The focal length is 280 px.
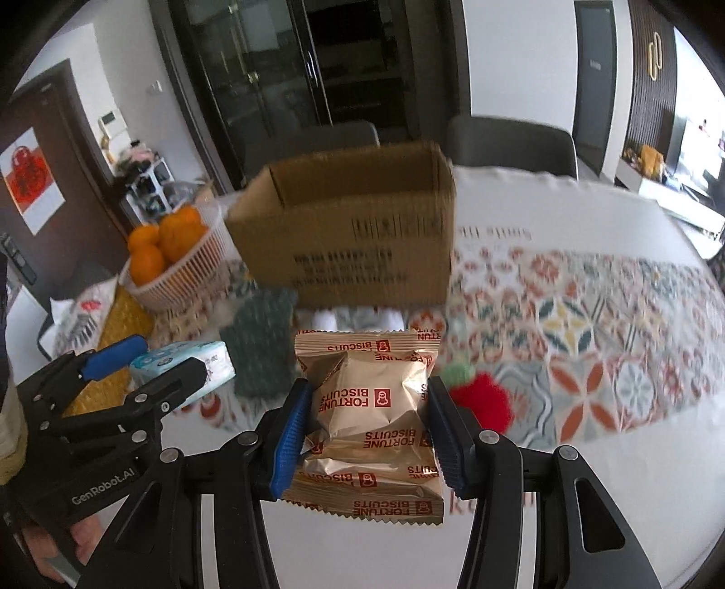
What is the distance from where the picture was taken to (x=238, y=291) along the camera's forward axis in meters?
0.409

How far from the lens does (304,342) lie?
0.124m

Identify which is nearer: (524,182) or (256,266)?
(256,266)

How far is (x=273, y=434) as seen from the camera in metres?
0.076

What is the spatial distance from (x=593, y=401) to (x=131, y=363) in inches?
16.63

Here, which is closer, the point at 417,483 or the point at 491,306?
the point at 417,483

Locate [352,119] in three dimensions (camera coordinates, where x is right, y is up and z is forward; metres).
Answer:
(-0.165, 2.225, 2.669)

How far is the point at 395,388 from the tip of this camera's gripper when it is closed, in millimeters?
33

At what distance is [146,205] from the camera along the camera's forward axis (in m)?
1.352

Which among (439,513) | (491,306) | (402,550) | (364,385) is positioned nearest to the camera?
(439,513)

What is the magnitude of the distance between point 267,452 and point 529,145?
0.782 m

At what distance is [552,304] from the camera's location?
12.03 inches

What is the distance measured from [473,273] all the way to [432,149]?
0.173 metres

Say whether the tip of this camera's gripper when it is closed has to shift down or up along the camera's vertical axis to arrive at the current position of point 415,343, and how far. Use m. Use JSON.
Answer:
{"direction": "up", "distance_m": 0.023}

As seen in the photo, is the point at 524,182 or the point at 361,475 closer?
the point at 361,475

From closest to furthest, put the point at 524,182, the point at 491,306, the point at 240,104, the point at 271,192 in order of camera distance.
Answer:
the point at 491,306
the point at 271,192
the point at 524,182
the point at 240,104

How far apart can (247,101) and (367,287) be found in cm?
158.8

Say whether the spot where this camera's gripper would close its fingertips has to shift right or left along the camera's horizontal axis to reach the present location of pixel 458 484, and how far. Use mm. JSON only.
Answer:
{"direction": "right", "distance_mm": 24}

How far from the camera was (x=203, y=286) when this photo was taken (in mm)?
434

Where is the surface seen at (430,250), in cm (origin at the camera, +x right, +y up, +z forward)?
(6.2, 5.9, 26.0)

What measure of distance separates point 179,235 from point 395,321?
359mm

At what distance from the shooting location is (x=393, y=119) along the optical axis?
2622mm

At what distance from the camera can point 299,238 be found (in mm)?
260

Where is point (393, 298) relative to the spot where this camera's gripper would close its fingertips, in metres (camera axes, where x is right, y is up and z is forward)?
(0.030, 0.052, 0.194)

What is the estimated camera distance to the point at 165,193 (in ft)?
4.434

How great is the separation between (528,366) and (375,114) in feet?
10.746

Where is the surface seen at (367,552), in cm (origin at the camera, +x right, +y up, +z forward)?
(0.1, -21.4, 18.1)
